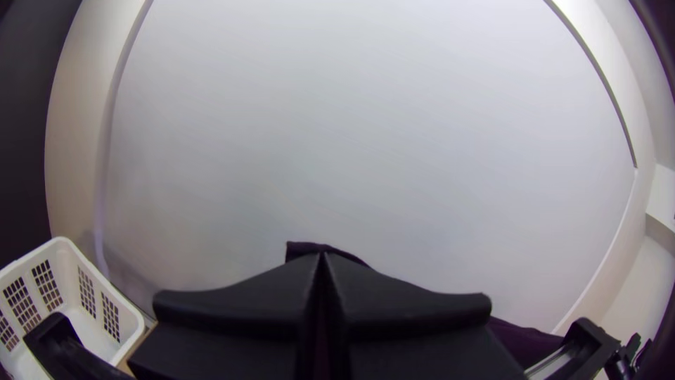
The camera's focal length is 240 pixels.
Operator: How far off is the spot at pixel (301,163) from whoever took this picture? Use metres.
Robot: I'd estimate 0.487 m.
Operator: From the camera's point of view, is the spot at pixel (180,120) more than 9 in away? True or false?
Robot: True.
